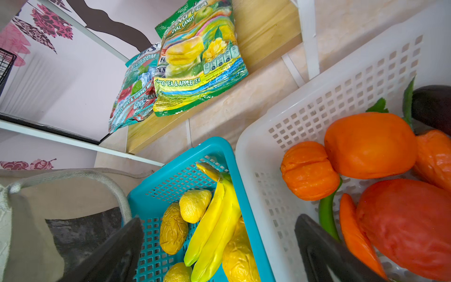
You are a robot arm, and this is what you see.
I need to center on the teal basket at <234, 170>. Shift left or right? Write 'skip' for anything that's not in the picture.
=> right
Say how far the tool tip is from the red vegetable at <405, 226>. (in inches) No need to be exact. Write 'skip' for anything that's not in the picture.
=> approximately 6 in
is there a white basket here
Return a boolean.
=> true
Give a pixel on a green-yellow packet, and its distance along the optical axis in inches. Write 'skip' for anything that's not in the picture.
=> <197, 61>, 7 in
